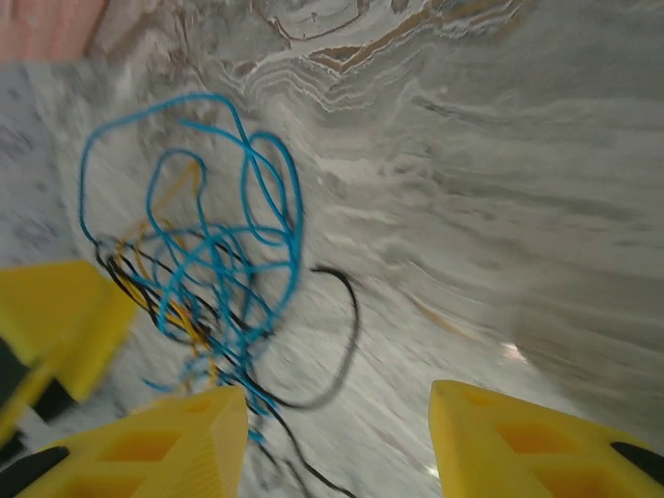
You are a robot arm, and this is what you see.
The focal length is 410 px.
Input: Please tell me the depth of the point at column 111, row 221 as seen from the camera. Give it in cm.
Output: 34.3 cm
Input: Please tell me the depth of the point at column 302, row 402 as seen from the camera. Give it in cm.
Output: 18.1 cm
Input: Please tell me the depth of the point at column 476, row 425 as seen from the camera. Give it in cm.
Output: 7.0 cm
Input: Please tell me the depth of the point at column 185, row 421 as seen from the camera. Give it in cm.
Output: 7.3 cm
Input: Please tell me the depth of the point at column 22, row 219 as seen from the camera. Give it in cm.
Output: 50.4 cm
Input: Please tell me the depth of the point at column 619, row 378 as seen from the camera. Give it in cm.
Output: 8.4 cm
